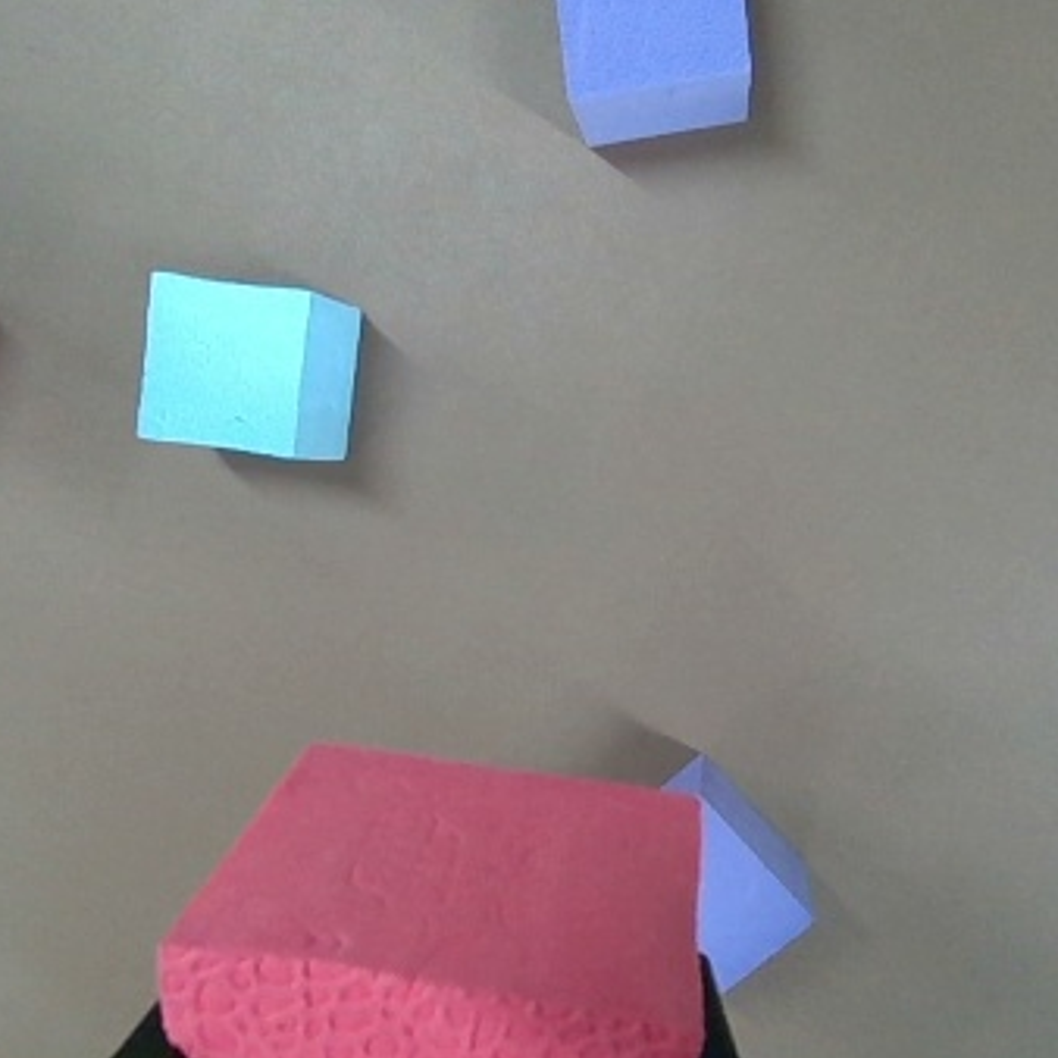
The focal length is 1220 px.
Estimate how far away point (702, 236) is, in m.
0.454
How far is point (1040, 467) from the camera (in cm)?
44.5
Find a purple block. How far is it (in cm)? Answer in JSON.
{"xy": [755, 896], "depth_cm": 42.0}
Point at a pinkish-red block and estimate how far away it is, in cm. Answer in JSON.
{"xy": [436, 1009], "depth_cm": 12.8}
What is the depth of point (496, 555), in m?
0.481
